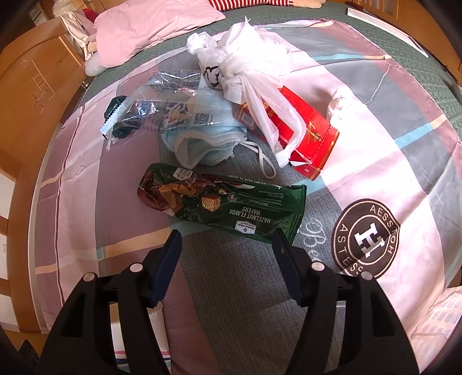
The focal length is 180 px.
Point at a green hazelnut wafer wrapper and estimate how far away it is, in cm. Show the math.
Position in the image: (227, 206)
Endpoints: (216, 228), (224, 176)
Apparent size = sqrt((224 - 216)^2 + (228 - 176)^2) = 53 px
Actual size ≈ 4.2 cm
Distance from the camera = focal length * actual size / apparent size = 180 * 4.2 / 53 = 14.3 cm
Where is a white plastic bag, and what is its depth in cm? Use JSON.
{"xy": [248, 66], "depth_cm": 11.3}
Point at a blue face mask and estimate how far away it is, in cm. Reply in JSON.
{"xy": [208, 138], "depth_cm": 15.7}
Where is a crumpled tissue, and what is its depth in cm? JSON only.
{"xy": [341, 105], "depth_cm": 12.9}
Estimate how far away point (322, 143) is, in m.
0.14
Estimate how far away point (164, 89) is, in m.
0.15
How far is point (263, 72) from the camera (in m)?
0.12
